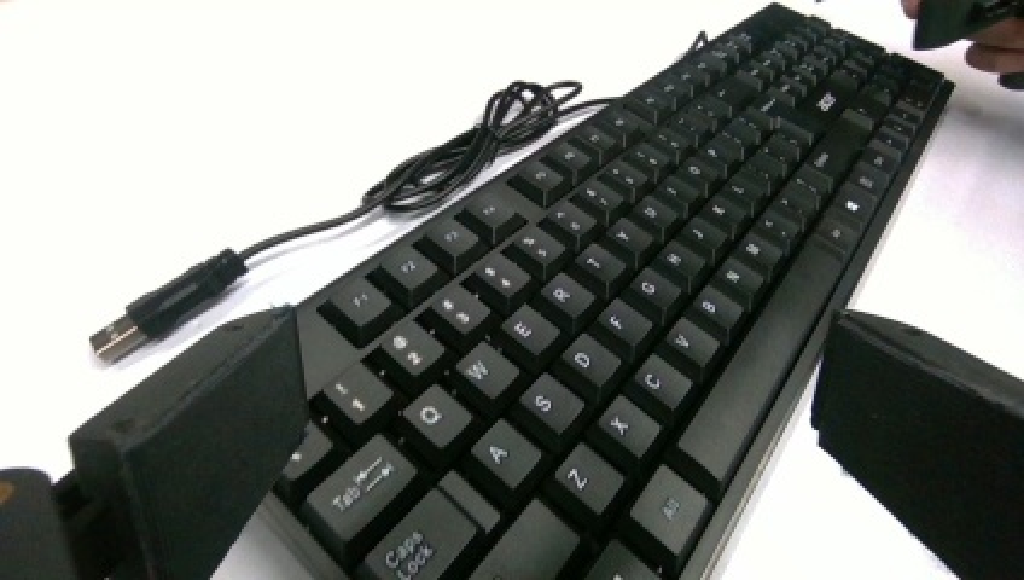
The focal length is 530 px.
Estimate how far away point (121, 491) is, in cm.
5.3
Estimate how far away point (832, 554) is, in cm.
14.4
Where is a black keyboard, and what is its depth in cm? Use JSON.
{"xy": [559, 356], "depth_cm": 15.6}
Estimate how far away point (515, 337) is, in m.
0.15
